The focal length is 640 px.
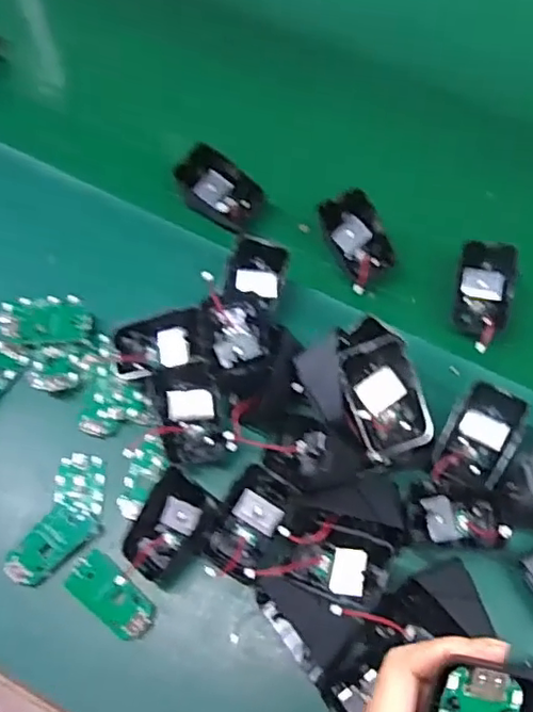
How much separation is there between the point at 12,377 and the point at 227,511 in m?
0.201

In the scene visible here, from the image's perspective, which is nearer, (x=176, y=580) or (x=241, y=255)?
(x=176, y=580)

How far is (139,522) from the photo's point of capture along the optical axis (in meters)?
0.420

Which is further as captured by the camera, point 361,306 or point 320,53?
point 320,53

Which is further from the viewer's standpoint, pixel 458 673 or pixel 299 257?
pixel 299 257

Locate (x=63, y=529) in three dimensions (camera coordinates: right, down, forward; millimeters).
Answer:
(-136, 118, 429)

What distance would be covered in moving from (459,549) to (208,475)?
0.183 m

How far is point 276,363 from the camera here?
442mm

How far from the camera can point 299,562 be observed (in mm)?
399

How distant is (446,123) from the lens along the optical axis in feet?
2.844

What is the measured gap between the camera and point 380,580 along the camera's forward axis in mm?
367

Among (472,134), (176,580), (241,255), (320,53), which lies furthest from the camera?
(320,53)

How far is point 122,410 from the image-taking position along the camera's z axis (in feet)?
1.557

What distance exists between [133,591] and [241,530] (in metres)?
0.081

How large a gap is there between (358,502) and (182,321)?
0.606 feet

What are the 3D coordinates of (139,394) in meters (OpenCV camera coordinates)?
(-0.092, 0.031, 0.478)

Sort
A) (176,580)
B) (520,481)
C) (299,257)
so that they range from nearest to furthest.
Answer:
(520,481), (176,580), (299,257)

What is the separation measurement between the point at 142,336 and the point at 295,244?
0.164 meters

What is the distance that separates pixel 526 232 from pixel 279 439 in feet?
1.805

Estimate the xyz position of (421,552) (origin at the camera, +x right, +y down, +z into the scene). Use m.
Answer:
(0.102, 0.130, 0.398)

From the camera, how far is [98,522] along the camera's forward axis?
436mm

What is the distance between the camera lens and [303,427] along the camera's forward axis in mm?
440

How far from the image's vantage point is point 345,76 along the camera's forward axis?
0.913m
